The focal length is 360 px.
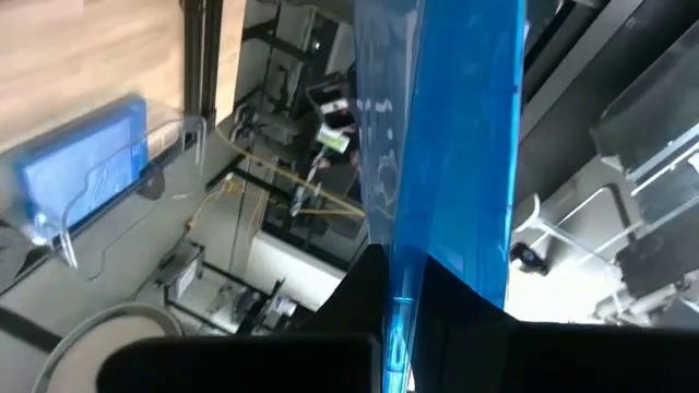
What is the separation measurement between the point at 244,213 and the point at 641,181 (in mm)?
3966

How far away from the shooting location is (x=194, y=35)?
0.591 m

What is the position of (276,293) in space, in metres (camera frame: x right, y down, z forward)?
(-0.808, 0.988, 3.596)

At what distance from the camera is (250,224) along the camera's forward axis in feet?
15.695

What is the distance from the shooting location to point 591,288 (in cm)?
280.9

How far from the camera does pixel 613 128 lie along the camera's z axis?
9.487ft

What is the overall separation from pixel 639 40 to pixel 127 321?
151.06 inches

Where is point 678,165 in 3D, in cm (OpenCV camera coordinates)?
(194.4, -18.6, 210.4)

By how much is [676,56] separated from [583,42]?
0.645m

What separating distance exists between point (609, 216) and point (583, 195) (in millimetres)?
521

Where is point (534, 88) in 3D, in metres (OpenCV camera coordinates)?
(1.706, -1.027, 3.353)

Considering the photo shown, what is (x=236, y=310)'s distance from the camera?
154.36 inches

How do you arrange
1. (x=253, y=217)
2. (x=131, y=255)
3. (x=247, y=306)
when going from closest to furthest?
(x=131, y=255), (x=247, y=306), (x=253, y=217)

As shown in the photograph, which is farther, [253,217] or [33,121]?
[253,217]

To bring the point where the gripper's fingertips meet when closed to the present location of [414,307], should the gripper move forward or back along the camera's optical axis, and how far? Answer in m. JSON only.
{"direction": "back", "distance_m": 0.033}

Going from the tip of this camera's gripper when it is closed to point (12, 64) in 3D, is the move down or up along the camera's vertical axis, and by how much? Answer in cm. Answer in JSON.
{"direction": "up", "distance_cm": 15.2}

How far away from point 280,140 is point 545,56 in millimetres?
2586

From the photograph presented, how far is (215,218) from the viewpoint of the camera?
3803 mm

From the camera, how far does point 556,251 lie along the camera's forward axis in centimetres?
336.3

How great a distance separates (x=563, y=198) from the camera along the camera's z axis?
383.1 centimetres

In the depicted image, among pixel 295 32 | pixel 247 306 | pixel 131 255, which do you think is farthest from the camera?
pixel 247 306

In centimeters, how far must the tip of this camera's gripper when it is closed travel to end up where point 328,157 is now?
277.8

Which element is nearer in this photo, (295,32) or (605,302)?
(605,302)

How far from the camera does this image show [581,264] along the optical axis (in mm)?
3018

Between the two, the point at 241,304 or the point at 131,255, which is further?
the point at 241,304

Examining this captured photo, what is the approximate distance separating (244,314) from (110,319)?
12.704ft

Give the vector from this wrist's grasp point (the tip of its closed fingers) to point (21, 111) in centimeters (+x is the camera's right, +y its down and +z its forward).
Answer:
(-38.3, -11.2, 27.9)
